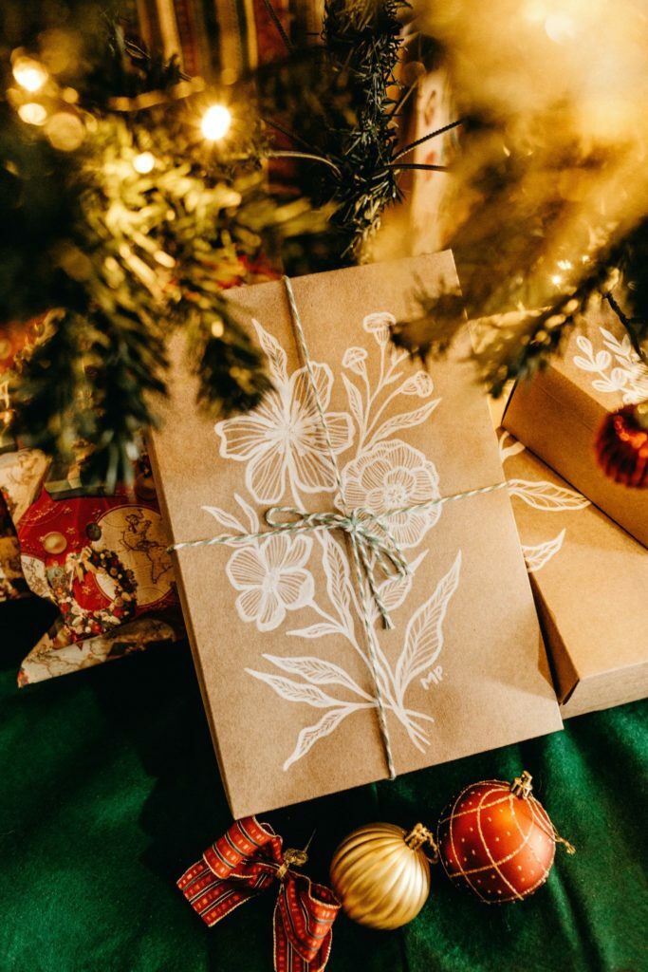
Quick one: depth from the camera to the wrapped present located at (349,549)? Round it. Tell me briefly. Approximately 42 centimetres.
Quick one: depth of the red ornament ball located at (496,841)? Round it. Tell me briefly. Approximately 40 centimetres.
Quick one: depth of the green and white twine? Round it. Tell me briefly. Approximately 42 centimetres.
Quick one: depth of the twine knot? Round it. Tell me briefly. Approximately 42 centimetres.
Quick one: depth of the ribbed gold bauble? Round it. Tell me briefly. Approximately 39 centimetres.
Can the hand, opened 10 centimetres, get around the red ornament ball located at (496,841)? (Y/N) Y
